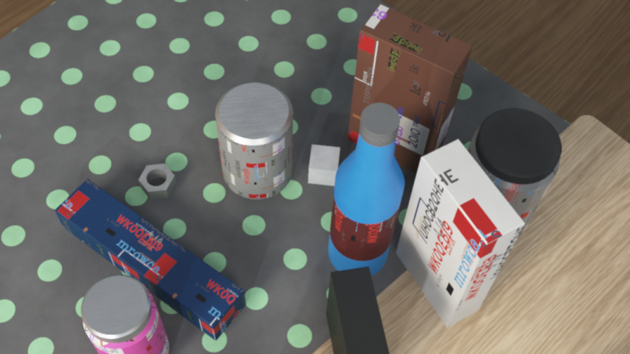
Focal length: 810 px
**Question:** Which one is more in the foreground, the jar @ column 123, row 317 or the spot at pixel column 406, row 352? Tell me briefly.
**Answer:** the jar @ column 123, row 317

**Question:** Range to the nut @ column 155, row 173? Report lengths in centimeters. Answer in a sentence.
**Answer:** It's about 84.6 centimetres away.

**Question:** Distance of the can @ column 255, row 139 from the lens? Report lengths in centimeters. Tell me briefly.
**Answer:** Somewhere near 75.0 centimetres.

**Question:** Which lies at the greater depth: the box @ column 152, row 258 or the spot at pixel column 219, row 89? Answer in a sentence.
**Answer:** The farther one is the spot at pixel column 219, row 89.

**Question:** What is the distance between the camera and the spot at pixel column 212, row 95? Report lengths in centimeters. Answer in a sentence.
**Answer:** Its depth is about 91.1 centimetres.

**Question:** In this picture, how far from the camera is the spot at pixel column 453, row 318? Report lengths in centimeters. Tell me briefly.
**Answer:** Maybe 75.8 centimetres.

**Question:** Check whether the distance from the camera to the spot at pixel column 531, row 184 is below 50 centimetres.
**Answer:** no

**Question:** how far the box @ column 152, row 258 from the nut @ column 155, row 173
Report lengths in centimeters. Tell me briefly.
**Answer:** 11.6 centimetres or so.

